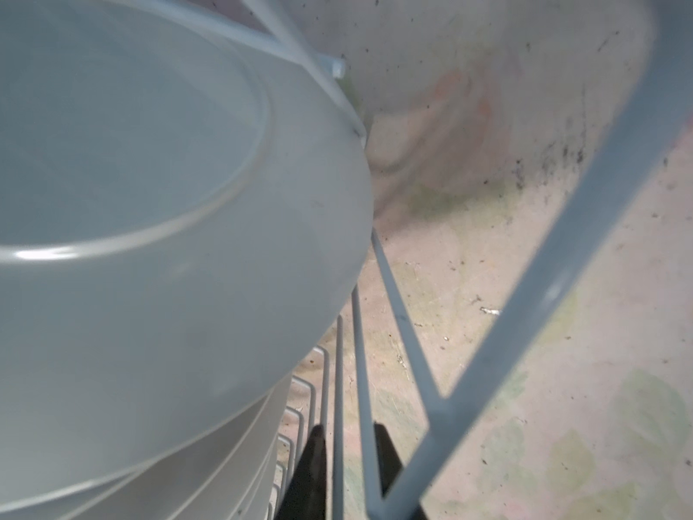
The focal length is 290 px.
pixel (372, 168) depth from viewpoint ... 5.9 inches
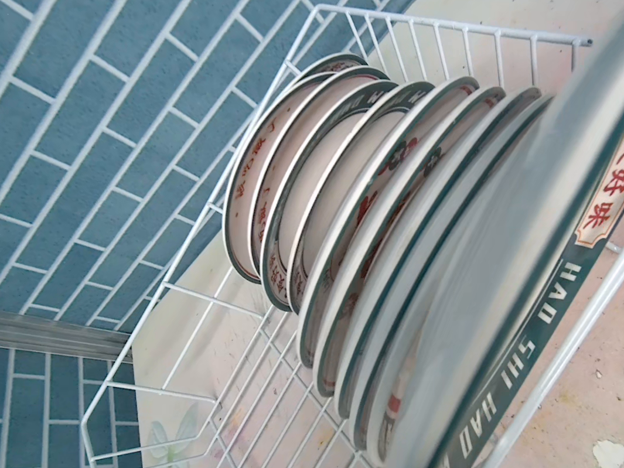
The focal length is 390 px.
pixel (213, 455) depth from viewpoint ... 17.8 inches
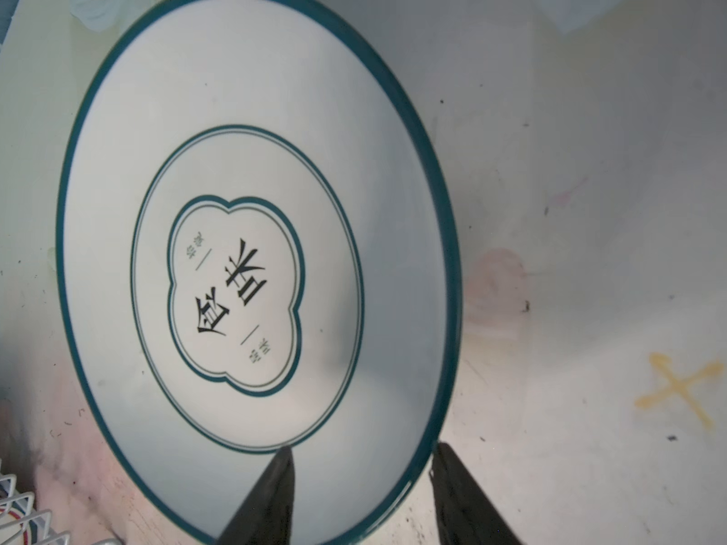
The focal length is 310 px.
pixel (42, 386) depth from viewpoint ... 10.0 inches
